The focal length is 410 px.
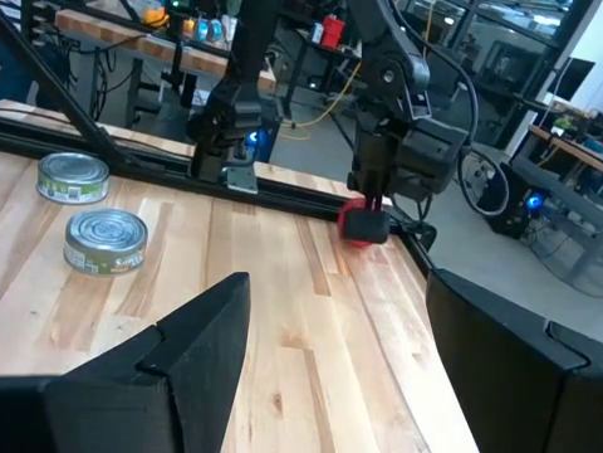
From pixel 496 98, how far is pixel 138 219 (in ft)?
18.721

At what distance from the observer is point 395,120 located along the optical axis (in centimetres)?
48.0

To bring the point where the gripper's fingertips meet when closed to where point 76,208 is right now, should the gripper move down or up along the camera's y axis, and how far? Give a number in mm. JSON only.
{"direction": "up", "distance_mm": 41}

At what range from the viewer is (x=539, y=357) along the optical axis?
2.49 inches

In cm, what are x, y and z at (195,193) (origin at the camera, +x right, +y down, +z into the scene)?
(-16.9, -5.3, 65.5)

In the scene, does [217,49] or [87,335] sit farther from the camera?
[217,49]

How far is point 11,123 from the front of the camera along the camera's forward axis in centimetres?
61.7

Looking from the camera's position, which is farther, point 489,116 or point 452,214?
point 489,116

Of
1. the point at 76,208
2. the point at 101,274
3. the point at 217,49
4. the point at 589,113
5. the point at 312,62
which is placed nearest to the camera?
the point at 101,274

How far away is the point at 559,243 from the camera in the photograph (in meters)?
3.325

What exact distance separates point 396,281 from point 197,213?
317 millimetres

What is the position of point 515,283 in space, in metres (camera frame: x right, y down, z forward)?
(1.422, 0.378, 2.677)

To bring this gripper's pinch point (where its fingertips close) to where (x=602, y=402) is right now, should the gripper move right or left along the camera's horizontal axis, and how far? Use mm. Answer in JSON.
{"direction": "right", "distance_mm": 26}

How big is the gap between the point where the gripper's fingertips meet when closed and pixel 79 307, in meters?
0.376

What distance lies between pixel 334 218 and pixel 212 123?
26.4 centimetres

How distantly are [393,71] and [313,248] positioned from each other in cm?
28.7

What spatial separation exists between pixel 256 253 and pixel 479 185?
4.137m

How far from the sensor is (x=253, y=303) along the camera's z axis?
485 millimetres

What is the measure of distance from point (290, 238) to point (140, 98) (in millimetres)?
2645

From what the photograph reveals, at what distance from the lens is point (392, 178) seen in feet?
1.746

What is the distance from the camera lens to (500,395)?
7.4cm

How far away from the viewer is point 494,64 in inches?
193.91

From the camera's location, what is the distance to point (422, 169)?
47.3cm

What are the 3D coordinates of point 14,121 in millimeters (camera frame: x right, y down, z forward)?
(-437, -160, 625)

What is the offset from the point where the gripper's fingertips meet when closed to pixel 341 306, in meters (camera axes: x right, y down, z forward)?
(0.039, 0.086, 0.423)

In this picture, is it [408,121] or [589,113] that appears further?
[589,113]

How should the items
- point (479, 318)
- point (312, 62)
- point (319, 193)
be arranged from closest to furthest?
point (479, 318) → point (319, 193) → point (312, 62)
